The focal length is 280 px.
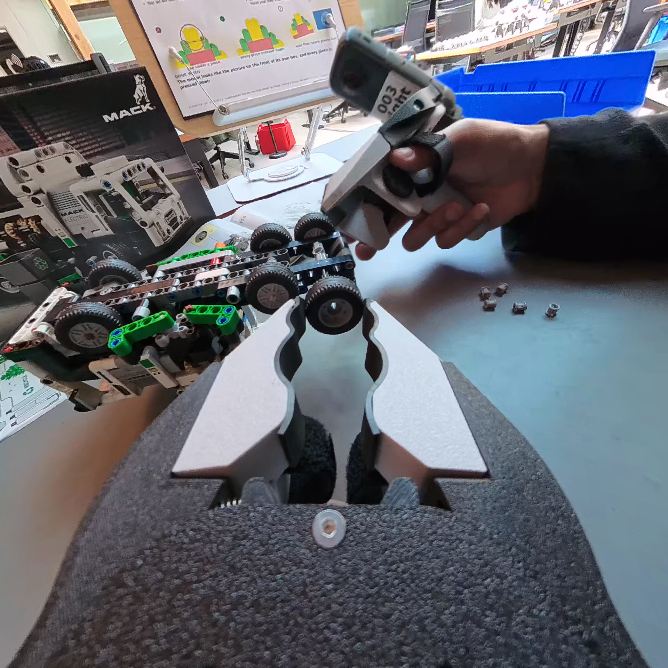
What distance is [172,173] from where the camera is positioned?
1.205 ft

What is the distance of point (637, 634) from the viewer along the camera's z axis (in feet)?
0.359

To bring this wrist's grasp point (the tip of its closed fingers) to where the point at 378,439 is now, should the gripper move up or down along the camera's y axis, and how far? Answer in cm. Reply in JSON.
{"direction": "down", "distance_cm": 4.1}

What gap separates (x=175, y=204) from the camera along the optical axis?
0.385 meters

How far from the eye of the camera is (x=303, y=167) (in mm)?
568

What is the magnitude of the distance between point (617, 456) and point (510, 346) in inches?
3.30

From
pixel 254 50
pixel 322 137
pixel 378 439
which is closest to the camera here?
pixel 378 439

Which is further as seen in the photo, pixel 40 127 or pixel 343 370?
pixel 40 127

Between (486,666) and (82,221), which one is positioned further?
(82,221)

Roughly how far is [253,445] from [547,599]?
0.059m

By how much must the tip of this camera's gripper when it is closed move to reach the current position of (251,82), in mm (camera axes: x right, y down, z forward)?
(-120, -352, 256)

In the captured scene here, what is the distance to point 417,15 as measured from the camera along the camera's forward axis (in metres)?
3.595

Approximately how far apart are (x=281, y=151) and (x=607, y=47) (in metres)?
4.102

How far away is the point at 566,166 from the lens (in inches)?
8.80

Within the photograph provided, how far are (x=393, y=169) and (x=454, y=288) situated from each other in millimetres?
121

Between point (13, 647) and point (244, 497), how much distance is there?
200 millimetres

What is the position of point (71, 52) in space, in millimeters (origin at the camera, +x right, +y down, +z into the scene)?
(-4322, -4631, 4608)

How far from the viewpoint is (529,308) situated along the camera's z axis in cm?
23.2

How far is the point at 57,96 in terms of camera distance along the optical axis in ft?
0.907

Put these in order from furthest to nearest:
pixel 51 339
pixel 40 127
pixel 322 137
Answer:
pixel 322 137, pixel 40 127, pixel 51 339

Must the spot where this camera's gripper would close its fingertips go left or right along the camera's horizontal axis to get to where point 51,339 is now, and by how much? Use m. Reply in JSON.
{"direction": "left", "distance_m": 0.164}

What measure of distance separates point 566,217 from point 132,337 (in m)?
0.339

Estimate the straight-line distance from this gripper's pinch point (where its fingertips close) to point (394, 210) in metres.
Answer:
0.150

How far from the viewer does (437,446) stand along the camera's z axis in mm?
68

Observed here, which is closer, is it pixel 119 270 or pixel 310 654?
pixel 310 654

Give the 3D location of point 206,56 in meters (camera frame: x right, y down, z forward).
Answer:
(-0.176, -0.385, 0.389)

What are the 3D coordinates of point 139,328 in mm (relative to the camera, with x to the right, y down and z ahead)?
(-107, -3, 154)
